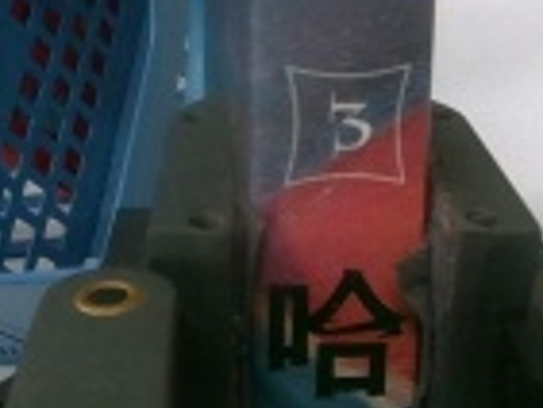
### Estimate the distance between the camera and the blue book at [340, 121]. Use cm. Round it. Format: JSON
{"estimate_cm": 8}

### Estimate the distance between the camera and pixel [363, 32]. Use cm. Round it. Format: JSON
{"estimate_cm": 8}

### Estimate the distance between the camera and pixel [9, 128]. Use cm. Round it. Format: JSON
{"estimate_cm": 33}

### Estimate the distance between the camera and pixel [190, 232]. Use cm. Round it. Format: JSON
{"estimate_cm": 8}

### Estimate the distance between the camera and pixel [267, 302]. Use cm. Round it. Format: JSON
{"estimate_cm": 9}

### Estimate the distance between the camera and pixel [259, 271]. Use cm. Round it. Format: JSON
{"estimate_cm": 8}

